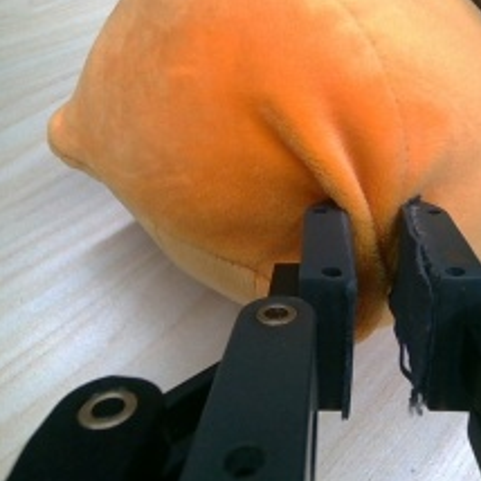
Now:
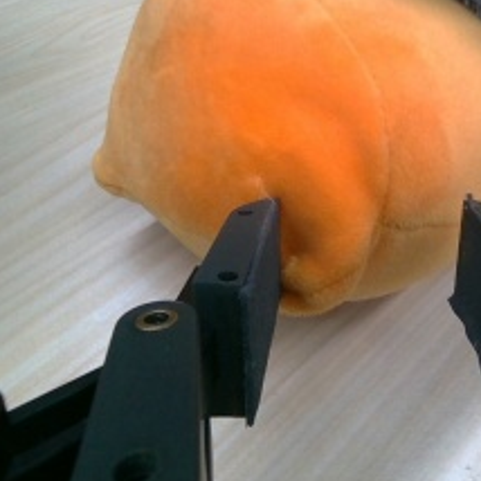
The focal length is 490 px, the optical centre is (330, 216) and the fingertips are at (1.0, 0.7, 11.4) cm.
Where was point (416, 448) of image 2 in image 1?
[363, 451]
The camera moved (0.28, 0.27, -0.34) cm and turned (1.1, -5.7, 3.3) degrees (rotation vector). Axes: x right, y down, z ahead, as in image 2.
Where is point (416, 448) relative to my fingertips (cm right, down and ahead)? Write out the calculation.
Match in image 1: (363, 451)
Lens distortion: small
With the camera's turn undone = (363, 451) rotated by (-1.1, 5.7, -3.3) degrees = (427, 462)
Disparity in y = 462 - 448 = 14 px
Pixels from centre = 462 - 216 = 246 px
Depth = (focal length * move down - pixels from centre * move ahead) / disparity = (490 * 0.27 - 246 * (-0.34)) / 14 = (132.3 - (-83.64)) / 14 = 215.94 / 14 = 15.4 cm
Right of the camera = (x - centre x) * depth / focal length = (416 - 330) * 15.4 / 490 = 2.7 cm
Down from the camera = (y - centre y) * depth / focal length = (448 - 216) * 15.4 / 490 = 7.3 cm
Offset = (right, down, depth) - fingertips = (2.7, 7.3, 15.4) - (1.0, 0.7, 11.4) = (1.7, 6.6, 4.0) cm
Between the fingers? no
